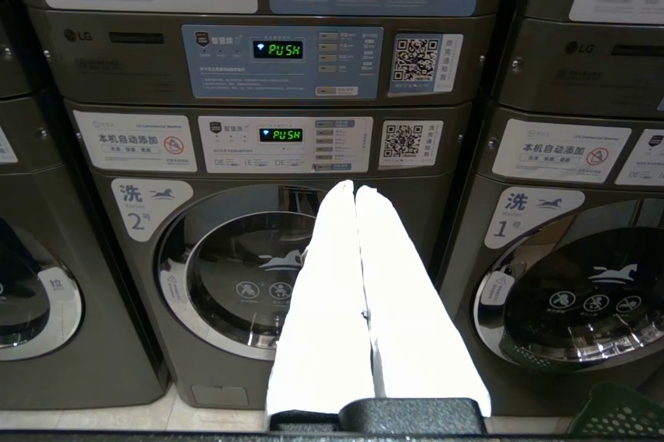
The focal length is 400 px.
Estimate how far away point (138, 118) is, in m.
0.633
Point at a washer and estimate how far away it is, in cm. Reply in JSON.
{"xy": [39, 345], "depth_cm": 99.3}
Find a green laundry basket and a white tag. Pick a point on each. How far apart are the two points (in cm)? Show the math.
Green laundry basket: at (619, 413), depth ~ 103.2 cm
White tag: at (553, 152), depth ~ 66.6 cm
Offset across the image ~ 72.3 cm
Depth offset = 103.2 - 66.6 = 36.6 cm
Total distance = sqrt(offset across the image**2 + depth offset**2) = sqrt(72.3**2 + 36.6**2) = 81.0 cm
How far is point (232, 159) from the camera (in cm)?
67.9
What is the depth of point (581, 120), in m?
0.628
